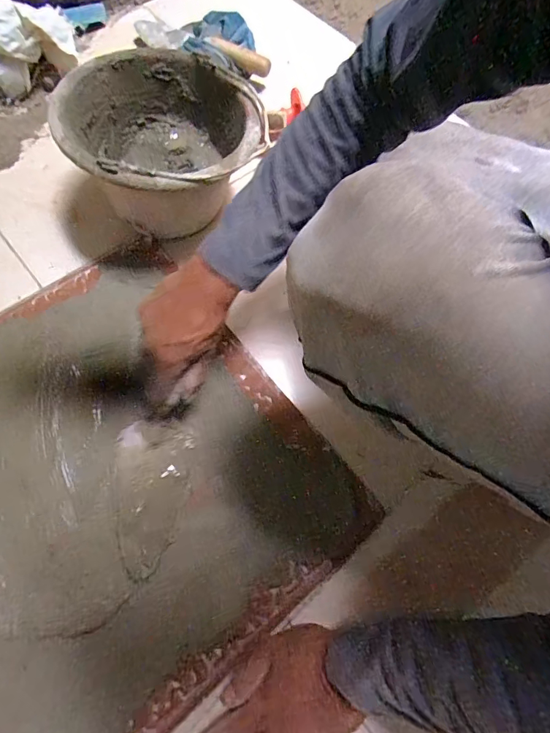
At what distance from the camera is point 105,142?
0.550 m

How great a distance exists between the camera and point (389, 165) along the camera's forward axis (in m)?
0.207

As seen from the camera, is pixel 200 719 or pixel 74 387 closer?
pixel 200 719

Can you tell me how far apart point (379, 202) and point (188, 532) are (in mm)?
397

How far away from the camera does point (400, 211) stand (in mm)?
194

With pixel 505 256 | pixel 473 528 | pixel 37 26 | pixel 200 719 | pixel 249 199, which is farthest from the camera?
pixel 37 26

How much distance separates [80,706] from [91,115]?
2.220ft

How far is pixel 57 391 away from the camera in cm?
49.9

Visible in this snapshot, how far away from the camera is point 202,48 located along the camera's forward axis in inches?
26.86

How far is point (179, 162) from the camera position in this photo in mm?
602

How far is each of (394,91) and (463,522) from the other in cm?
43.0

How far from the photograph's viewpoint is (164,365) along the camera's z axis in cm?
40.5

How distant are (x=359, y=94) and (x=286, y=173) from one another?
0.275 ft

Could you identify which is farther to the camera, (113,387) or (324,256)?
(113,387)

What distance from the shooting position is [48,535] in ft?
1.478

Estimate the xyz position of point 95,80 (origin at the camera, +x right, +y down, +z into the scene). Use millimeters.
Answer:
(-236, -375, 503)

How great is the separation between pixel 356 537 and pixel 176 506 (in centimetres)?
20.4

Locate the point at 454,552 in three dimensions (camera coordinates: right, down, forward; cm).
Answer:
(18.8, 19.4, 47.3)

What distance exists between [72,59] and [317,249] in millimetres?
778

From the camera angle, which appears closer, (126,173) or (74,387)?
(126,173)

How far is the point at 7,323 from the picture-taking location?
20.30 inches

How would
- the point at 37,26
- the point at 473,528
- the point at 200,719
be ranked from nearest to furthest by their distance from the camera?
the point at 200,719 < the point at 473,528 < the point at 37,26

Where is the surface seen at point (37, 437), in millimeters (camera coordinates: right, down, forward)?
(-279, 81, 482)
